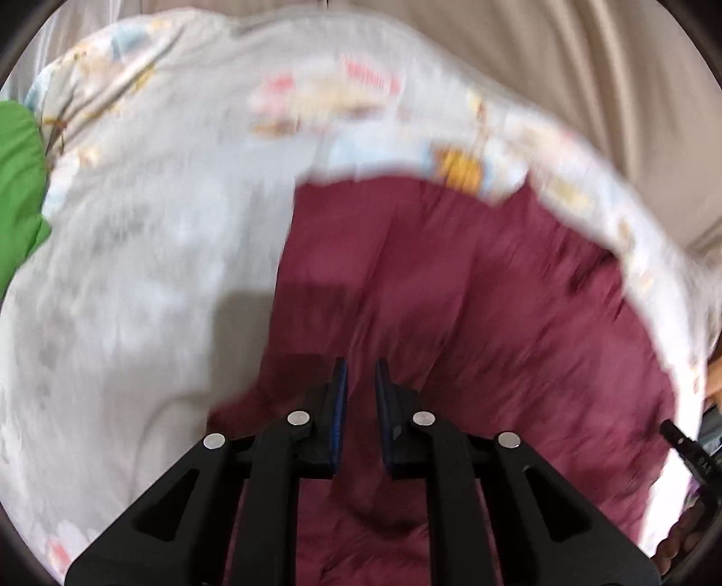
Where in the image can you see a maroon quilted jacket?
(474,293)

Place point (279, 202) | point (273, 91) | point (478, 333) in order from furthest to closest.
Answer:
point (273, 91) > point (279, 202) > point (478, 333)

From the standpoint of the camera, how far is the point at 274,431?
68mm

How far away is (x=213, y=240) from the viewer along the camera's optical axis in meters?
0.192

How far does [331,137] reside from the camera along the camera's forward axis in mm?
255

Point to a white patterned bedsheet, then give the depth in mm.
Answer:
[158,203], 198 mm

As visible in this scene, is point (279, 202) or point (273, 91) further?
point (273, 91)

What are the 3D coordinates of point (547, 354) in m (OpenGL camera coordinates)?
(0.149, -0.049, -0.179)

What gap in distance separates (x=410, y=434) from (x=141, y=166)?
1.130ft

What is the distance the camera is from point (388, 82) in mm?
302

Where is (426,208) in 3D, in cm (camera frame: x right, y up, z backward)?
(5.4, 6.8, -21.2)

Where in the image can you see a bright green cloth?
[18,189]

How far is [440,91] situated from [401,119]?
0.442 ft

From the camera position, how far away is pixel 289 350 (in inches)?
5.82

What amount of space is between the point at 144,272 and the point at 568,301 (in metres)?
0.373

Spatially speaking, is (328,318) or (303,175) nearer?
(328,318)

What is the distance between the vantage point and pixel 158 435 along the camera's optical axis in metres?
0.127

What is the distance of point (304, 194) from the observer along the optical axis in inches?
7.64

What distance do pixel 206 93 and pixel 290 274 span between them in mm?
311

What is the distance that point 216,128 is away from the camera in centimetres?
24.0
